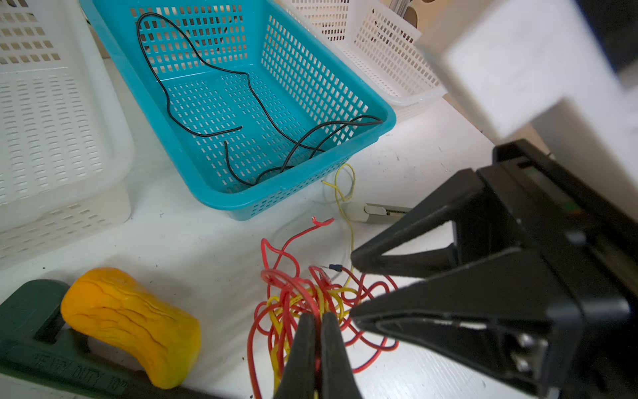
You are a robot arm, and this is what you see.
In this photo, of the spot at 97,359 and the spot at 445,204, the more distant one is the spot at 97,359.
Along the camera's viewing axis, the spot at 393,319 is 9.9cm out.
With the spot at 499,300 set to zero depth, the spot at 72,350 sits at 10.3cm.
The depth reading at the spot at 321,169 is 22.1cm.
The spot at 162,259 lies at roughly 23.8cm from the camera.
